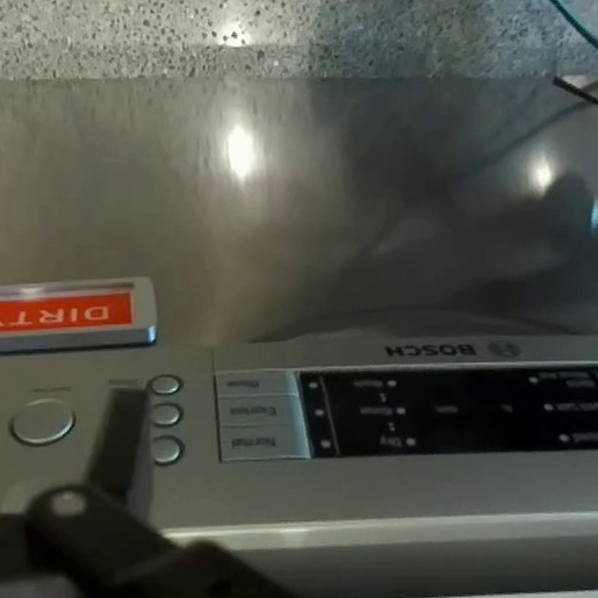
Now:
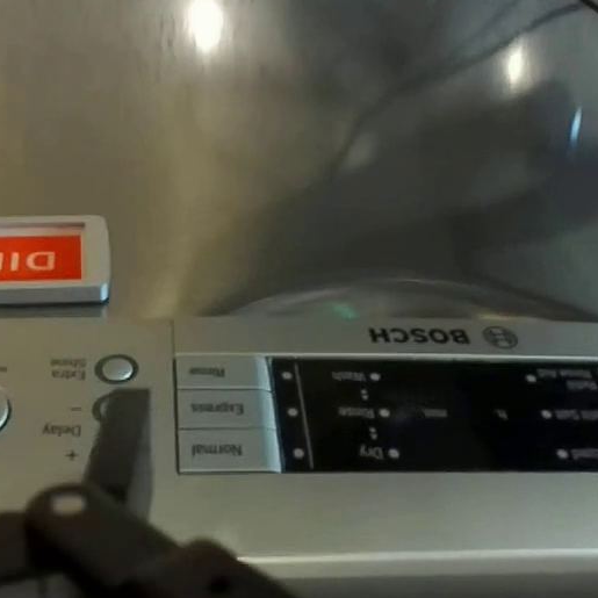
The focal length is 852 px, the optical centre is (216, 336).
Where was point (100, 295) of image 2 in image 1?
[149, 336]
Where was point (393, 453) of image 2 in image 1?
[410, 441]
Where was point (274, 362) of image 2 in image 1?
[302, 375]
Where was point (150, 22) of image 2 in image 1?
[186, 137]
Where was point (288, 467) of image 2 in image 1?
[317, 454]
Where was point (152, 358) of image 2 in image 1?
[195, 375]
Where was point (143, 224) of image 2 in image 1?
[184, 285]
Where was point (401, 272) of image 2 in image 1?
[416, 311]
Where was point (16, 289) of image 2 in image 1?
[76, 333]
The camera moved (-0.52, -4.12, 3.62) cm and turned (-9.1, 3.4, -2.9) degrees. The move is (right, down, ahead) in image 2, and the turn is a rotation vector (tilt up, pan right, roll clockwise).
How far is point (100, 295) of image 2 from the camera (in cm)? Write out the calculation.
In image 1: (149, 336)
Lens distortion: small
Without the rotation = (149, 336) rotated by (9.1, -3.4, 2.9) degrees = (100, 194)
Parallax in y = 194 - 295 = -101 px
Pixels from centre = 194 - 336 = -142 px
Depth = (focal length × move down - pixels from centre × move ahead) / parallax = (852 × (-4.12) - (-142) × 3.62) / (-101) = (-3510.24 - (-514.04)) / (-101) = -2996.2 / (-101) = 29.7 cm
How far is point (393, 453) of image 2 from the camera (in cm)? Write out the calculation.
In image 1: (410, 441)
Lens distortion: small
Without the rotation = (410, 441) rotated by (9.1, -3.4, 2.9) degrees = (354, 313)
Parallax in y = 313 - 453 = -140 px
Pixels from centre = 313 - 336 = -23 px
Depth = (focal length × move down - pixels from centre × move ahead) / parallax = (852 × (-4.12) - (-23) × 3.62) / (-140) = (-3510.24 - (-83.26)) / (-140) = -3426.98 / (-140) = 24.5 cm
